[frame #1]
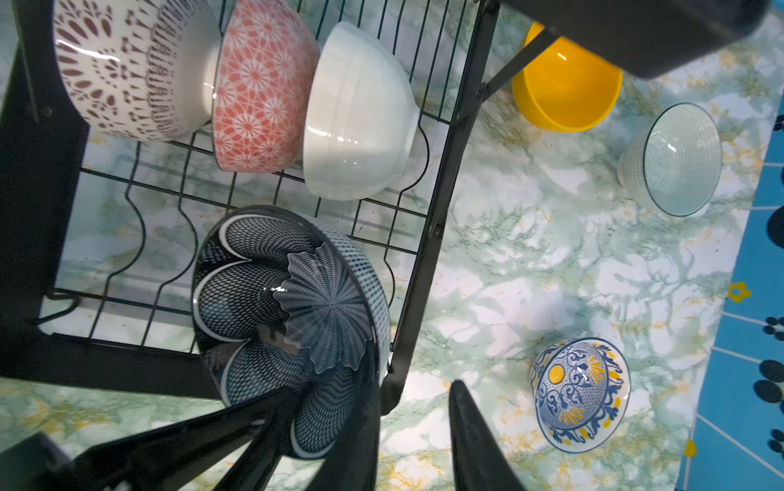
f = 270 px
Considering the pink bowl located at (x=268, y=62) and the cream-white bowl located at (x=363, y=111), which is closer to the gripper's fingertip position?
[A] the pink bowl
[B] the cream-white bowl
[B] the cream-white bowl
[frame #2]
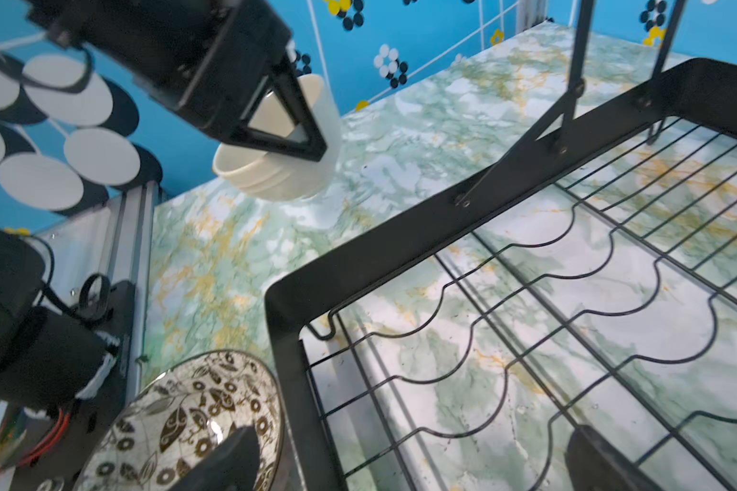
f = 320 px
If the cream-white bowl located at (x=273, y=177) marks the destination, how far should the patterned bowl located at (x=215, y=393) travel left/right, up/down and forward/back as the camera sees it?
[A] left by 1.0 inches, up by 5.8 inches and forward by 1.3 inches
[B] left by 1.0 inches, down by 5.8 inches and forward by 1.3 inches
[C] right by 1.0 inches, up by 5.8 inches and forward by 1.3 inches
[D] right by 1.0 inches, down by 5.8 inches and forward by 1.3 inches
[C] right by 1.0 inches, up by 5.8 inches and forward by 1.3 inches
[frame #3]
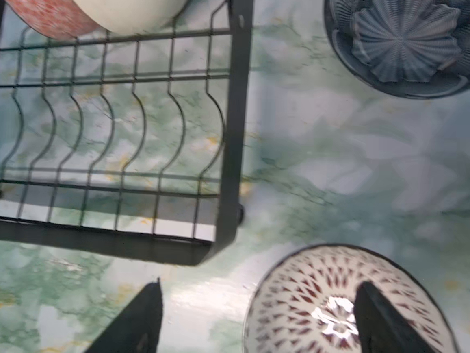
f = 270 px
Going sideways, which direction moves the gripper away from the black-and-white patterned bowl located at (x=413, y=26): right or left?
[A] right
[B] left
[B] left
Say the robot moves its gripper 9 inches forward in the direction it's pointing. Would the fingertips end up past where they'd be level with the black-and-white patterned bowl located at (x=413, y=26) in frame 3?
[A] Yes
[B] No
[A] Yes
